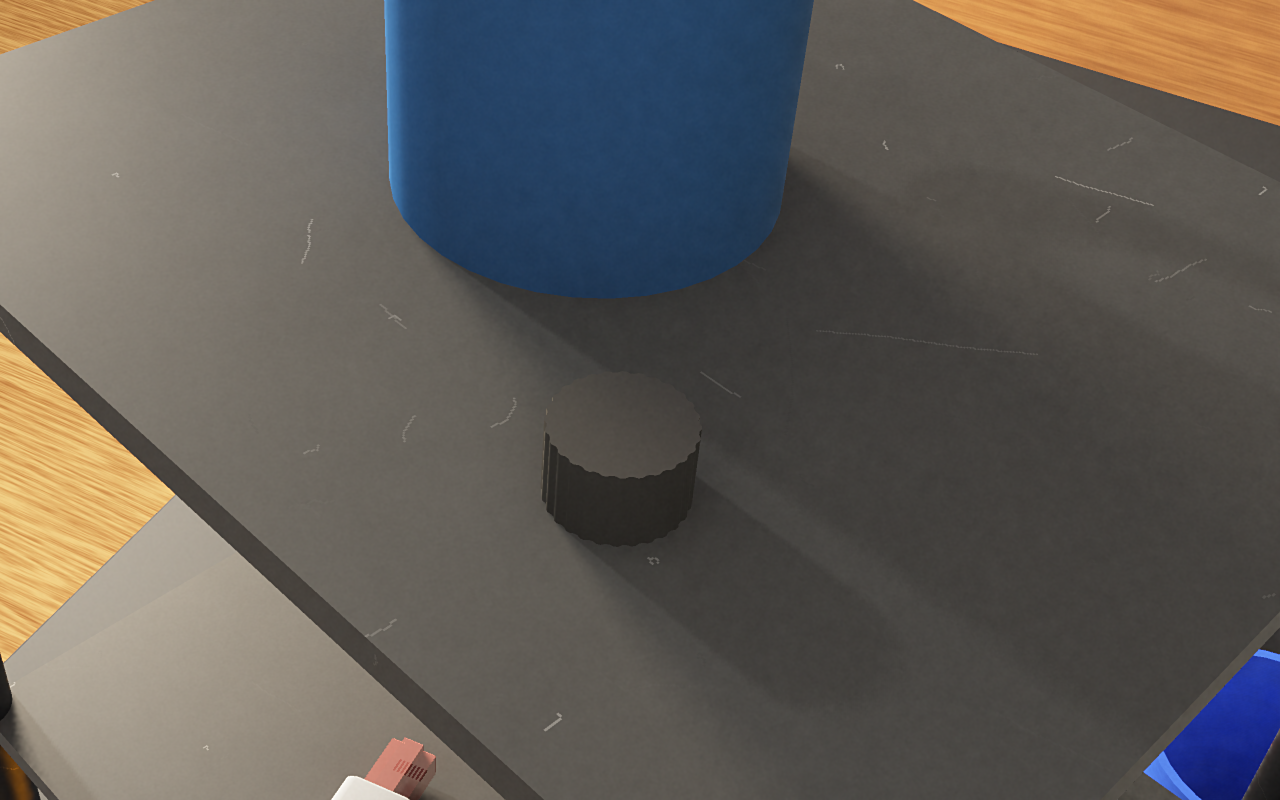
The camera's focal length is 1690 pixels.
For the cap at (619, 458) versus the spot at pixel (886, 197), closer to the camera is the cap at (619, 458).
The spot at pixel (846, 59) lies at roughly 34.4cm from the camera.
Measured in 3D, the distance from the cap at (619, 458) to the spot at pixel (265, 278) is 7.9cm.
Depth comparison of the spot at pixel (371, 78) and the spot at pixel (633, 254): the farther is the spot at pixel (371, 78).
The distance from the camera to the spot at pixel (895, 474) comes out to 25.3cm.
